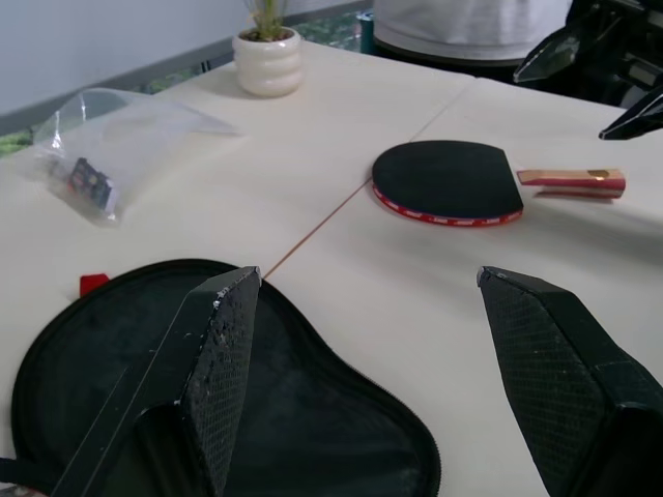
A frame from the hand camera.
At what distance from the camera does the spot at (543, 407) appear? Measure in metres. 0.073
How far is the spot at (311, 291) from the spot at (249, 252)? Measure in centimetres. 7.2
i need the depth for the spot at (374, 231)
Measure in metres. 0.370
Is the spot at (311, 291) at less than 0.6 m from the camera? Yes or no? yes
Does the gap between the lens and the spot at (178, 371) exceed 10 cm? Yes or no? no
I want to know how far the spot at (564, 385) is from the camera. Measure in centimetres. 6.7
